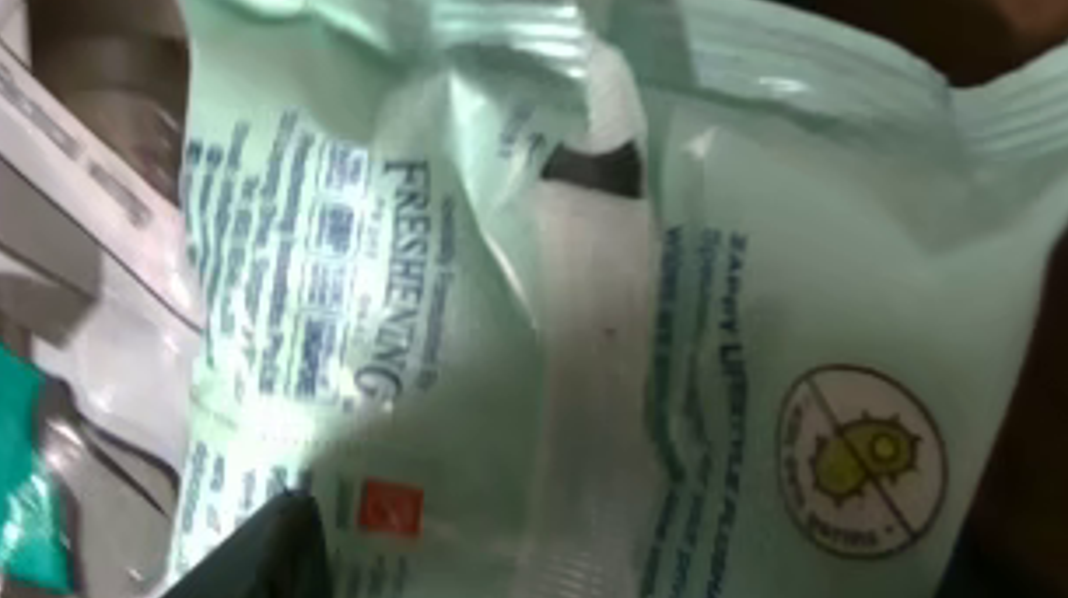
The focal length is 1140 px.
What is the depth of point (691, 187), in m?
0.082
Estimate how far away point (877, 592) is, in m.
0.078
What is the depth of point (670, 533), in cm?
8.1
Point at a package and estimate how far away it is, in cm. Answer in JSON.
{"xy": [618, 239], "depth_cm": 8.3}
